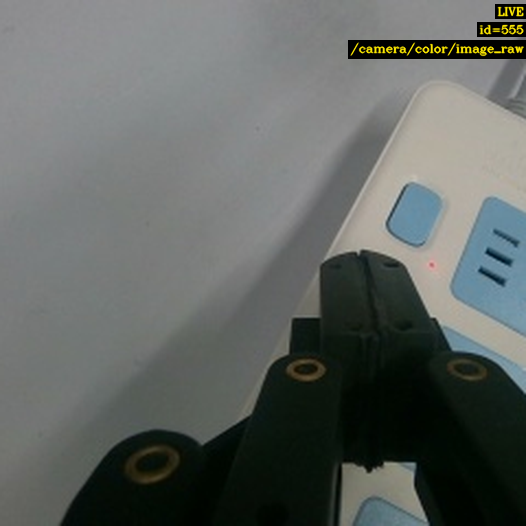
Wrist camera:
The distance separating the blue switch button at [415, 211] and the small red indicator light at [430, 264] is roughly 15 mm.
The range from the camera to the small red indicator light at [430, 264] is 124 mm.
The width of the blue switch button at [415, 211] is 12 mm.
